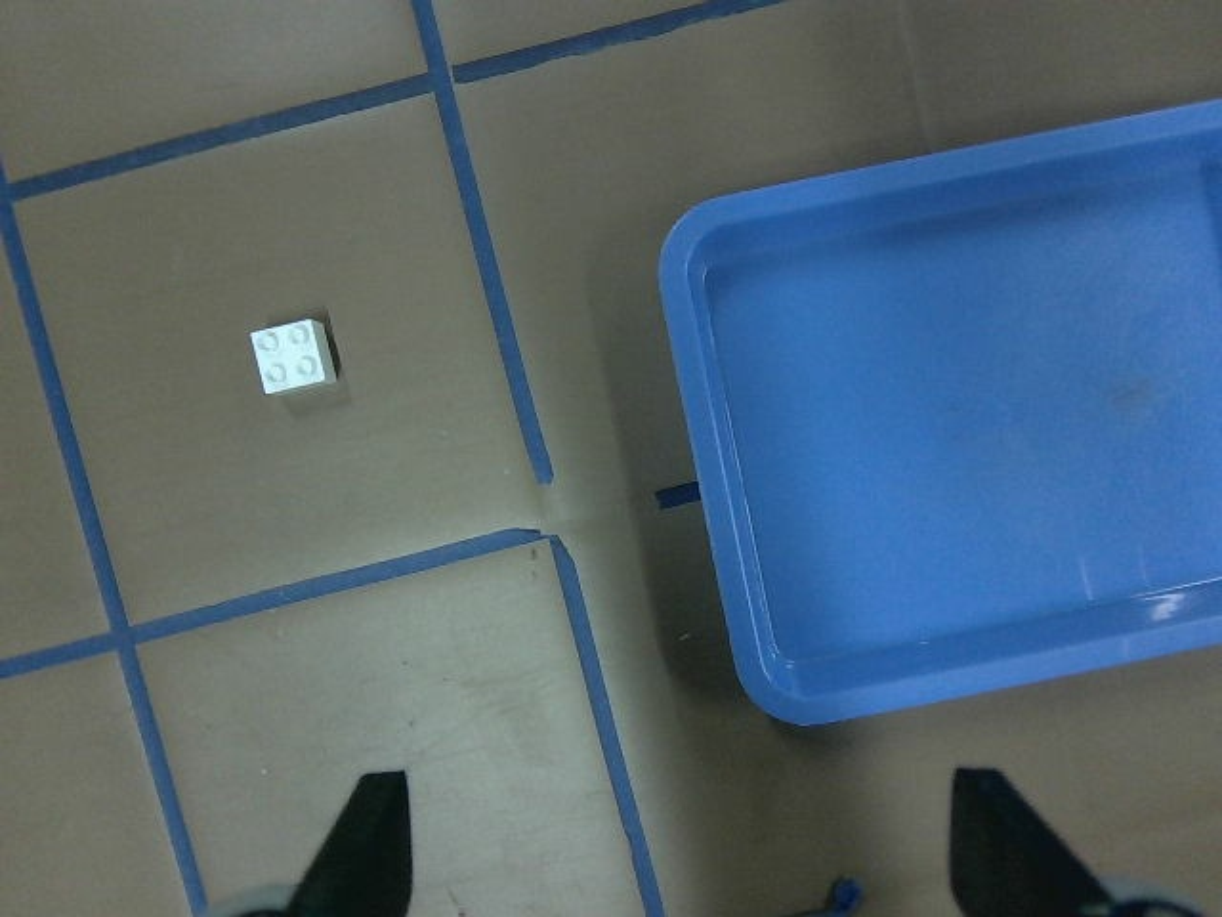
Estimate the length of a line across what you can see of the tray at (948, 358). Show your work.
Actual span ~ 26.4 cm
Edge pixels: (932, 155), (1034, 680)
Span in pixels = sqrt((1034 - 932)**2 + (680 - 155)**2) = 535 px
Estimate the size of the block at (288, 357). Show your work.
Actual span ~ 3.7 cm
Edge pixels: (258, 365), (329, 348)
Span in pixels = sqrt((329 - 258)**2 + (365 - 348)**2) = 73 px
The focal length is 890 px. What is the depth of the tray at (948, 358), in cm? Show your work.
Depth = focal length * actual span / span in pixels = 890 * 26.4 / 535 = 43.9 cm
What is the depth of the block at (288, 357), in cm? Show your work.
Depth = focal length * actual span / span in pixels = 890 * 3.7 / 73 = 45.1 cm
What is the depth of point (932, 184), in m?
0.43
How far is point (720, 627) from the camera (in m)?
0.47
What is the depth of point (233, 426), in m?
0.47
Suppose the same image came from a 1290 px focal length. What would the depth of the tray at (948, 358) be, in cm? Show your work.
Depth = focal length * actual span / span in pixels = 1290 * 26.4 / 535 = 63.7 cm
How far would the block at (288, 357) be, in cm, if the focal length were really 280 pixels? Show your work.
Depth = focal length * actual span / span in pixels = 280 * 3.7 / 73 = 14.2 cm
